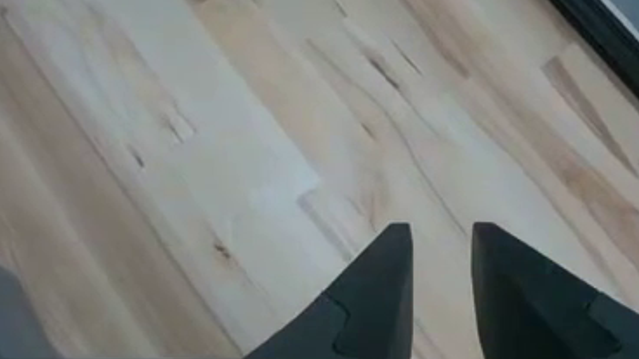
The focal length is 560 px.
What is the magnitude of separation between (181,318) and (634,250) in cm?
28.8

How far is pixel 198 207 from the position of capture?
1.144 ft

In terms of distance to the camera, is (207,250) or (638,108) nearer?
(207,250)

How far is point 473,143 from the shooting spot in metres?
0.37

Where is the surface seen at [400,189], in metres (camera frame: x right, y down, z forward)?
(0.052, 0.006, 0.359)

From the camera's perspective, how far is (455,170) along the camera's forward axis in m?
0.36

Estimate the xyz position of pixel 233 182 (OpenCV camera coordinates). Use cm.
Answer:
(-5.1, 0.2, 35.4)

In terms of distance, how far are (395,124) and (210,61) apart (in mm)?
127

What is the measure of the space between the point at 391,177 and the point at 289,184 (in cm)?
6.5

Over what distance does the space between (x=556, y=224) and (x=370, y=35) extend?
7.09 inches

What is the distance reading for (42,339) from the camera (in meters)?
0.32

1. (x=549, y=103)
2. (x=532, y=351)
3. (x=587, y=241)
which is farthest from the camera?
(x=549, y=103)

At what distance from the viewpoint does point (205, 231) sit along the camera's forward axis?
0.34 metres

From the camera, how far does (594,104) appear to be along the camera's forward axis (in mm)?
385

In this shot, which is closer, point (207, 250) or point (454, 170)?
point (207, 250)

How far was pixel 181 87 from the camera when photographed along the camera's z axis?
369 mm

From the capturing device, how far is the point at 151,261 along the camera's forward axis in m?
0.34

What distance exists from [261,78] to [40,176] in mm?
141

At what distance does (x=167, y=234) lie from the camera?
34.3 centimetres

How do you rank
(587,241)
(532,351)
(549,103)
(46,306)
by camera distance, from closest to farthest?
(532,351) → (46,306) → (587,241) → (549,103)

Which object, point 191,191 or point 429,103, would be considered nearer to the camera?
point 191,191

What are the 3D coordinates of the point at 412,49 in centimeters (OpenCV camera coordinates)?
(6.6, -9.2, 38.8)

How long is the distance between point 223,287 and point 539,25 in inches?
11.35
